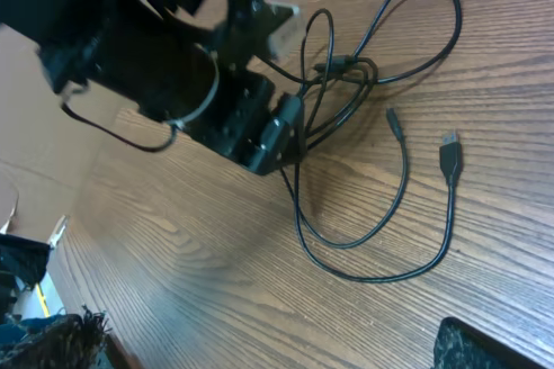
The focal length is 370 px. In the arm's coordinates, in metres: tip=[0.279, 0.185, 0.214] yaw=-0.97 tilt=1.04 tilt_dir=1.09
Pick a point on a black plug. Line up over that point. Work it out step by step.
Black plug: pixel (449, 150)
Spot straight below the gripper: (471, 358)
Offset right in the image: about 0.018 m (measured parallel to the ground, though from here the point appears left of the landing spot)
Offset up in the image: about 0.162 m
Image right, in the arm's axes = (cos(yaw), sin(yaw)) = (cos(-0.97), sin(-0.97)) = (0.565, -0.825)
Image up, in the arm's axes = (-sin(yaw), cos(yaw)) = (0.825, 0.565)
Move = offset right * image right + offset up * image up = 0.018 * (0.565, -0.825) + 0.162 * (0.825, 0.565) = (0.144, 0.077) m
Target = tip + move = (0.279, 0.185) + (0.144, 0.077) = (0.423, 0.262) m
Length of the move = sqrt(0.144^2 + 0.077^2) = 0.163 m
Lined up to begin with (within 0.02 m)? 0.163 >= 0.02, so no
